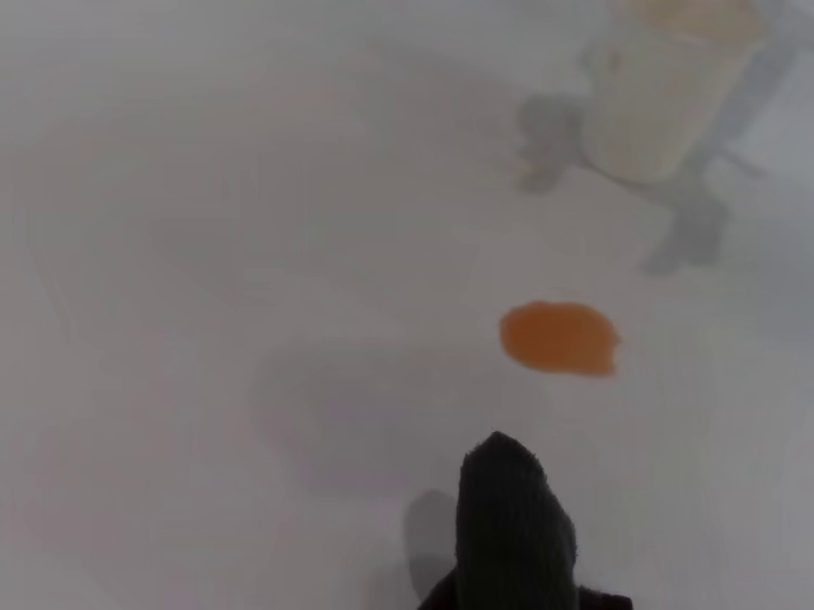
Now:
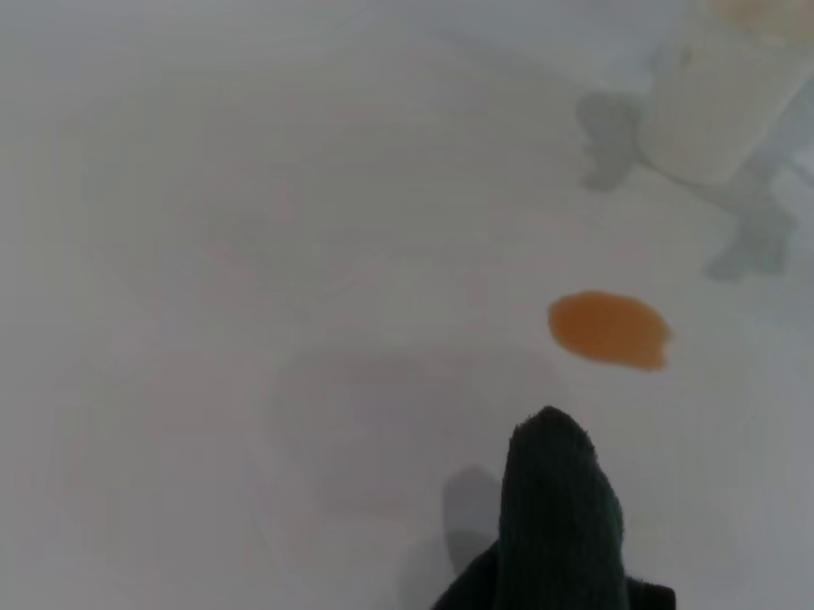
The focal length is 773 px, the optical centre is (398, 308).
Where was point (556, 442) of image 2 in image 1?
[506, 470]
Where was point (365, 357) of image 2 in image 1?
[320, 387]
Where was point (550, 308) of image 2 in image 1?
[501, 321]
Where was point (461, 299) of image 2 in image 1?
[412, 319]
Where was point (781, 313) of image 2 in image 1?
[723, 307]
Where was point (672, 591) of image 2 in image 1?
[629, 600]
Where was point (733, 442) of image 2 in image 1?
[682, 442]
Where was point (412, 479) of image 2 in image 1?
[373, 508]
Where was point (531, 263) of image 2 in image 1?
[479, 277]
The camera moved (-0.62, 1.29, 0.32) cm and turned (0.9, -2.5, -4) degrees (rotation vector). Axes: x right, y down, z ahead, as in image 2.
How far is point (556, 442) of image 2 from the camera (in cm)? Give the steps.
Match in image 1: (506, 470)
Lens distortion: small
Corrected for the turn = (506, 470) rotated by (-0.9, 2.5, 4) degrees = (529, 492)
Shift in y = 492 - 442 = 50 px
Pixels from centre = 492 - 308 = 184 px
Depth = (focal length * move down - pixels from centre * move ahead) / shift = (773 * 1.29 - 184 * 0.32) / 50 = (997.17 - 58.88) / 50 = 938.29 / 50 = 18.8 cm
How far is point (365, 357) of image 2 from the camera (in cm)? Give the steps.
Match in image 1: (320, 387)
Lens distortion: small
Corrected for the turn = (320, 387) rotated by (-0.9, 2.5, 4) degrees = (348, 395)
Shift in y = 395 - 357 = 38 px
Pixels from centre = 395 - 308 = 87 px
Depth = (focal length * move down - pixels from centre * move ahead) / shift = (773 * 1.29 - 87 * 0.32) / 38 = (997.17 - 27.84) / 38 = 969.33 / 38 = 25.5 cm
